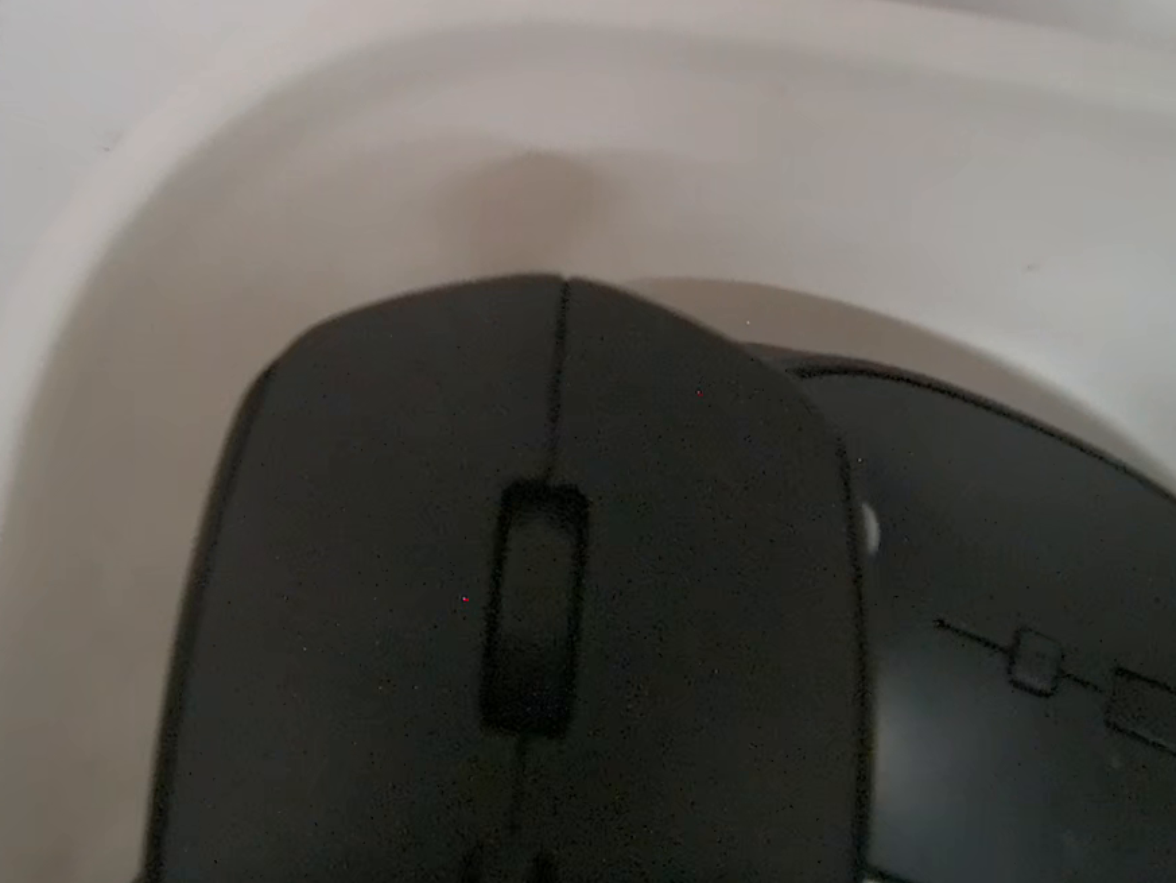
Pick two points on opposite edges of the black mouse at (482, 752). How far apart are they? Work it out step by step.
Actual size ≈ 5.3 cm
Opposite edges: (163, 731), (868, 778)
Size in the image = √((868 − 163)² + (778 − 731)²) = 707 px
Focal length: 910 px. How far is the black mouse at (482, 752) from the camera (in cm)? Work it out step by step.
Depth = focal length × actual size / size in the image = 910 × 5.3 / 707 = 6.8 cm
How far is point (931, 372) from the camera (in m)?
0.12
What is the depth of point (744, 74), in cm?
8.9
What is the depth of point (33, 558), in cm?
8.0
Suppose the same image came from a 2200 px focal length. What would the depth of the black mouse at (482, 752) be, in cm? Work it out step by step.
Depth = focal length × actual size / size in the image = 2200 × 5.3 / 707 = 16.5 cm
